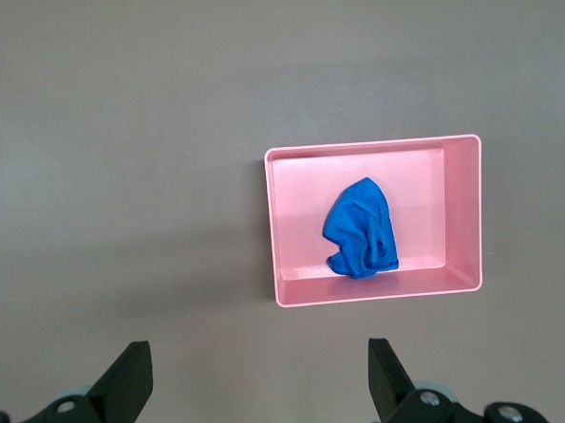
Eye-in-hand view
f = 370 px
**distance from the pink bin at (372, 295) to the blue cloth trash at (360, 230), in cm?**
About 10.9 cm

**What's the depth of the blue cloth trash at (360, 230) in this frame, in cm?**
About 61.9 cm

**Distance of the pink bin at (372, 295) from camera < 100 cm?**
Yes

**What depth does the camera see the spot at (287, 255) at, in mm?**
About 655 mm

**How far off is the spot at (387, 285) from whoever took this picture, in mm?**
About 604 mm

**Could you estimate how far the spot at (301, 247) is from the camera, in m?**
About 0.653 m

